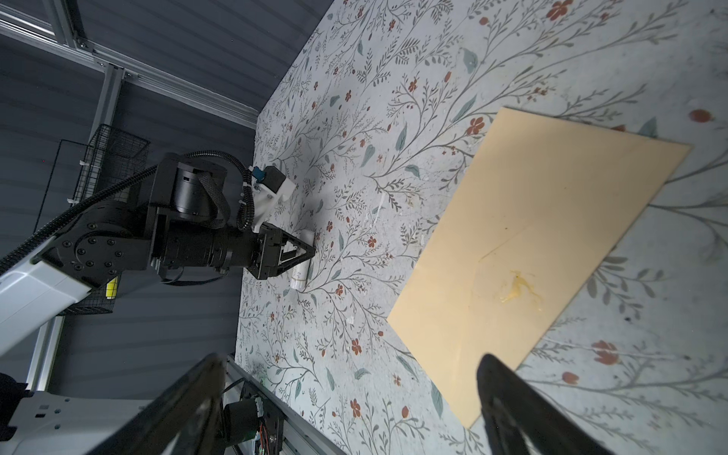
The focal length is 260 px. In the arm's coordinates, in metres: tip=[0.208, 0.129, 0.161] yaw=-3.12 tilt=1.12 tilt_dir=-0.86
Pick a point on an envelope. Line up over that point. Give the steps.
Envelope: at (559, 182)
Where the gripper would land: (514, 336)
Gap right in the image ≈ 0.047 m
Gap up in the image ≈ 0.095 m
Image right, in the arm's axes = (cos(yaw), sin(yaw)) = (cos(-3.12), sin(-3.12)) = (-1.000, -0.022)
Image up, in the arm's axes = (-sin(yaw), cos(yaw)) = (0.022, -1.000)
Move = gap right × image right + gap up × image up = 0.047 × (-1.000, -0.022) + 0.095 × (0.022, -1.000) = (-0.045, -0.096) m
Goal = tip + move = (0.208, 0.129) + (-0.045, -0.096) = (0.163, 0.033) m
Distance to move = √((-0.045)² + (-0.096)²) = 0.106 m
Lined up before the move (within 0.02 m)? 0.106 ≥ 0.02, so no
